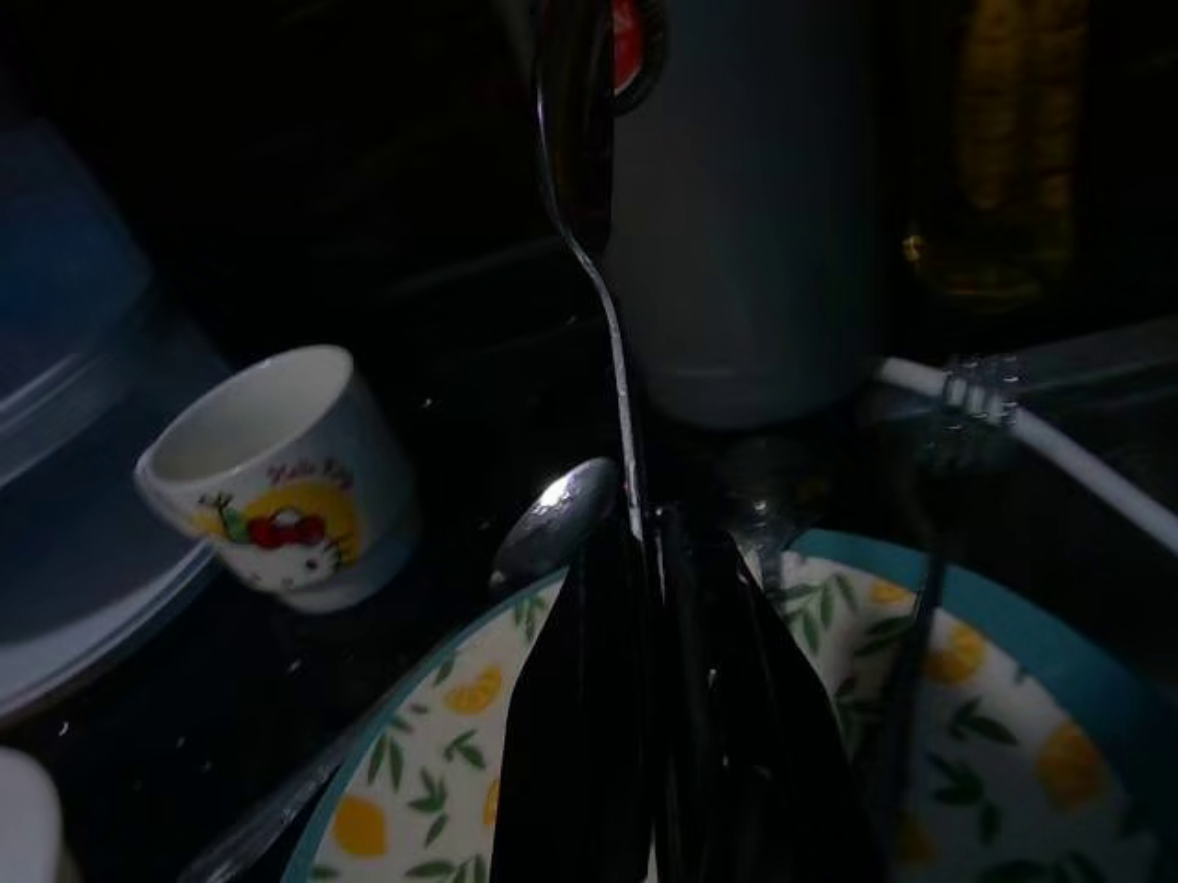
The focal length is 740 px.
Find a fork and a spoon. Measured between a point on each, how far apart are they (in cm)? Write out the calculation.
Fork: at (963, 458), depth ≈ 29.6 cm
Spoon: at (575, 504), depth ≈ 28.5 cm
Gap across the image ≈ 15.7 cm
Depth gap = 29.6 - 28.5 = 1.1 cm
Total distance = sqrt(gap across the image^2 + depth gap^2) = sqrt(15.7^2 + 1.1^2) = 15.7 cm
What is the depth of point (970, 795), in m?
0.160
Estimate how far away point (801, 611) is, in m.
0.209
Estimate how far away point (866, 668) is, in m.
0.189
